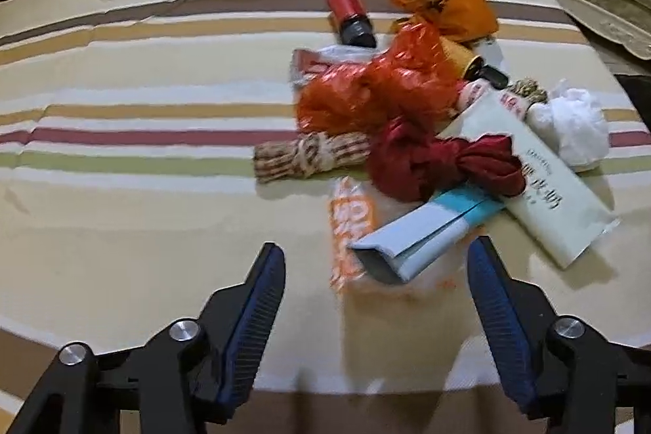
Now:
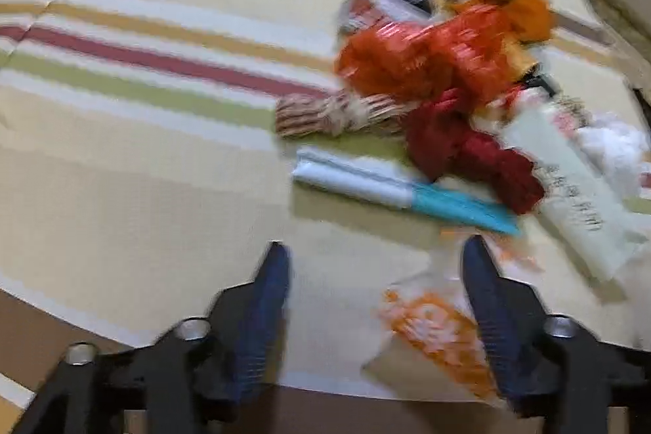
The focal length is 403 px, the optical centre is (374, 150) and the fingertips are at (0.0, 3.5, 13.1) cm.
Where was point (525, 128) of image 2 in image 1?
[475, 122]
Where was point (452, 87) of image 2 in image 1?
[398, 114]
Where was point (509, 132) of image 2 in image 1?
[461, 131]
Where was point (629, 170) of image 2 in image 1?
[590, 133]
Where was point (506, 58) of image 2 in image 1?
[451, 62]
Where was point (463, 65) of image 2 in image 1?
[407, 85]
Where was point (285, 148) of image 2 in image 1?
[264, 189]
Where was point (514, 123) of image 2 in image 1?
[464, 121]
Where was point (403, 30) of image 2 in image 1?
[343, 71]
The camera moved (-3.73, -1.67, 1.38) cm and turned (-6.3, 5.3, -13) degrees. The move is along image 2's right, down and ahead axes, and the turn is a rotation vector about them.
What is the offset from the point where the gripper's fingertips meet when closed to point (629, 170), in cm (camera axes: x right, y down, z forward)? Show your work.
Match in image 1: (590, 133)
Lens distortion: too large to triangulate
Depth: about 17.1 cm
Right of the camera: about 12.6 cm
Down from the camera: about 1.0 cm
From the fingertips = (right, down, depth) - fingertips = (12.6, 1.0, 17.1) - (0.0, 3.5, 13.1) = (12.6, -2.5, 4.0) cm
Between the fingers? no
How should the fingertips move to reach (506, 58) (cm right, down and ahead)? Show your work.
Match in image 1: (451, 62)
Lens distortion: too large to triangulate
Depth: about 17.9 cm
Right of the camera: about 6.2 cm
Down from the camera: about -4.3 cm
From the fingertips = (right, down, depth) - fingertips = (6.2, -4.3, 17.9) - (0.0, 3.5, 13.1) = (6.2, -7.8, 4.8) cm
Between the fingers? no
